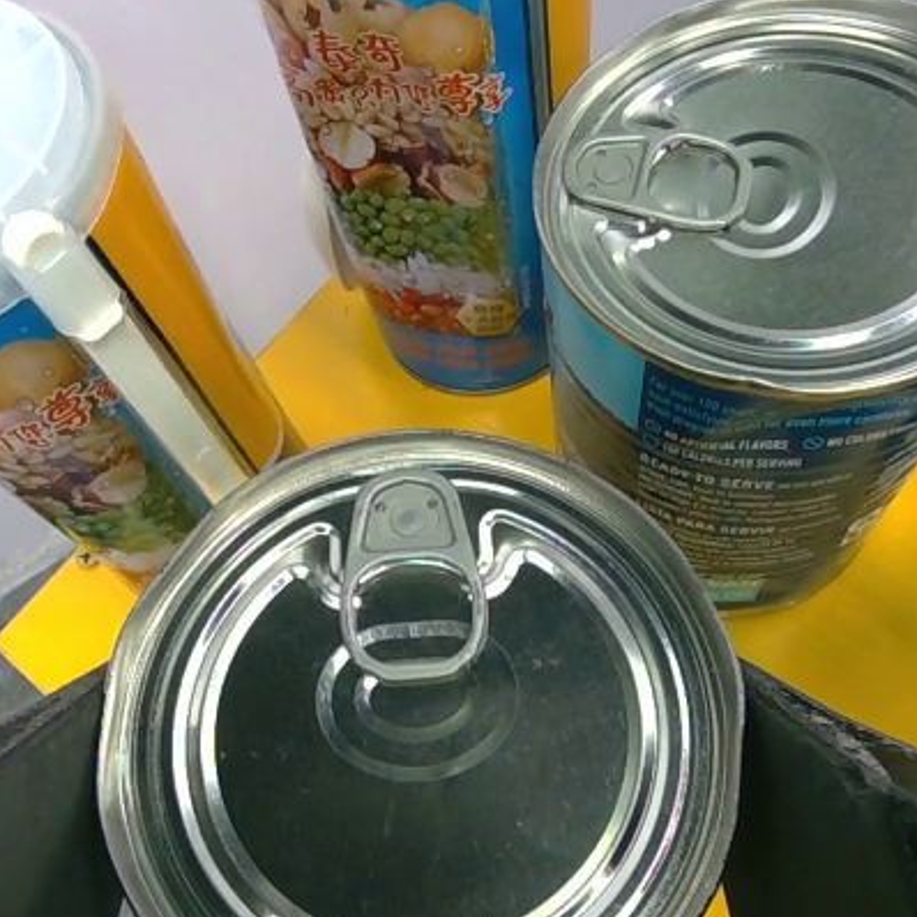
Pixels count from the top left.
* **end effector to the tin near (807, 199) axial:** 6 cm
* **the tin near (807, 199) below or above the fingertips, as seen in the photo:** Above
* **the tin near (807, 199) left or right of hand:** Right
